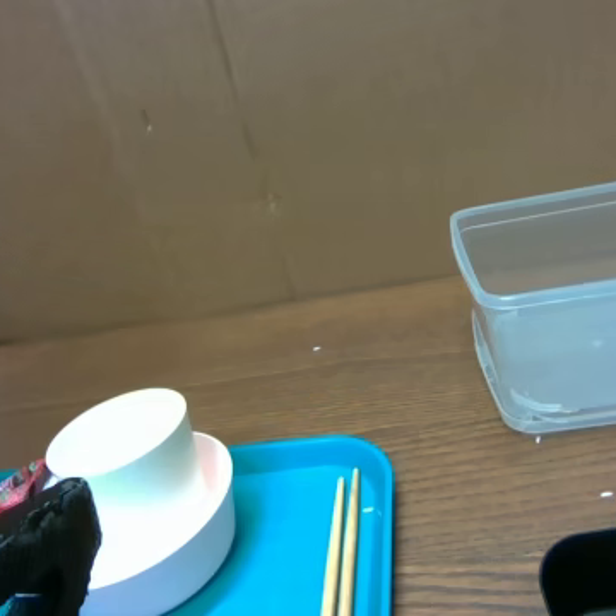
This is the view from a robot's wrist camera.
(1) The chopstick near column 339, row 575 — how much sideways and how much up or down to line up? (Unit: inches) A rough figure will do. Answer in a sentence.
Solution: The offset is 0 in to the left and 7 in down.
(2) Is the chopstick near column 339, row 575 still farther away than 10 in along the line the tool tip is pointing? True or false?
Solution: false
